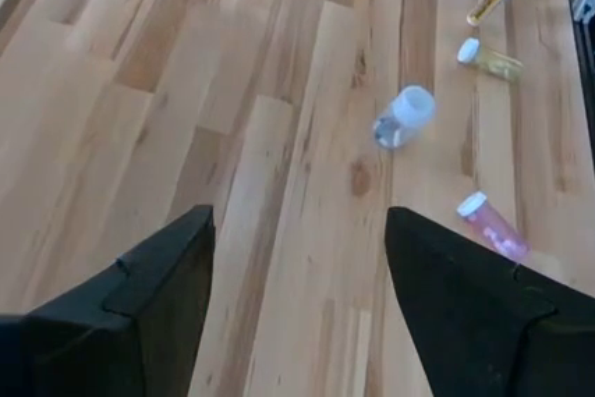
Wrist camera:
Prompt: Rejecting the object shown lower in the frame, which of the white cap at 477,199 or the small white-capped bottle at 408,113 would be chosen?
Response: the small white-capped bottle

Prompt: Is it true that the yellow bottle at 495,63 is anywhere but the left half of the image?
Response: yes

